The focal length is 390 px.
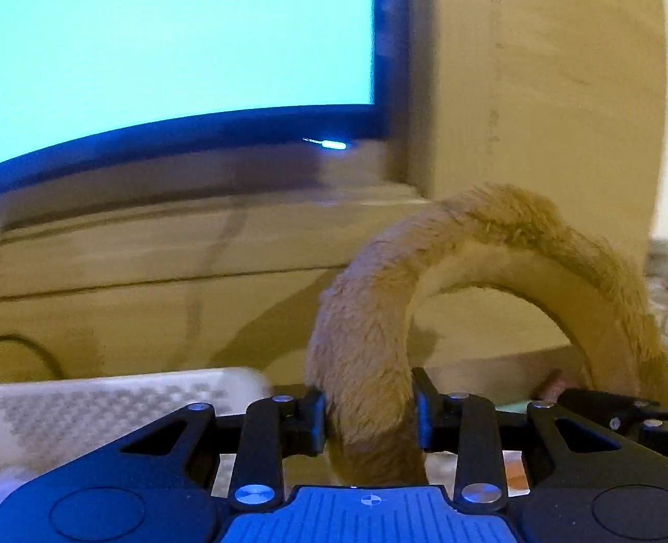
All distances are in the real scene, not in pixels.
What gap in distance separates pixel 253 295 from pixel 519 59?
32.0cm

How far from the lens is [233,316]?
0.34 meters

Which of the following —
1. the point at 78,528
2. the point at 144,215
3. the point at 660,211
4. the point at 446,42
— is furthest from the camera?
the point at 660,211

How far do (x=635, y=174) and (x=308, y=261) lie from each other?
1.220 ft

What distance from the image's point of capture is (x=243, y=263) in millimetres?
324

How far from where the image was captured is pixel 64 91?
0.672 feet

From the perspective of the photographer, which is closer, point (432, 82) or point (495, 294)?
point (432, 82)

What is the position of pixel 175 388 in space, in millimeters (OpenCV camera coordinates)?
(-125, 89, 272)

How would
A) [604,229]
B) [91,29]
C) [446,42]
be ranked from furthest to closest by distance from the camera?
[604,229], [446,42], [91,29]

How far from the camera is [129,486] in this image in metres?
0.06

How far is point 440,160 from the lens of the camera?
0.31 m

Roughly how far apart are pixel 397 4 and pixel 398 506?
0.897 ft

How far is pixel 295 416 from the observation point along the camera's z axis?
10.5 cm

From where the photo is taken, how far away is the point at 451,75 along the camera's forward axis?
0.28m

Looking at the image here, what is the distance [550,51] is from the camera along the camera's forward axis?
0.27 meters

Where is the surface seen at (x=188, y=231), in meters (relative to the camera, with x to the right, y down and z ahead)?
(-0.124, -0.034, 0.309)

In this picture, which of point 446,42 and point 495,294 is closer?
point 446,42

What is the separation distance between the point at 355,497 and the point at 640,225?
18.60 inches

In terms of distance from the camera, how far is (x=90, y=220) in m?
0.30

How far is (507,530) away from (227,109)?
0.838 ft

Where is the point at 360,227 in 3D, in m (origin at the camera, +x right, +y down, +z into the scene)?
(0.022, -0.037, 0.324)

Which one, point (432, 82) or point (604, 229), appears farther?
point (604, 229)

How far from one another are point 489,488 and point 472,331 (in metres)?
0.34
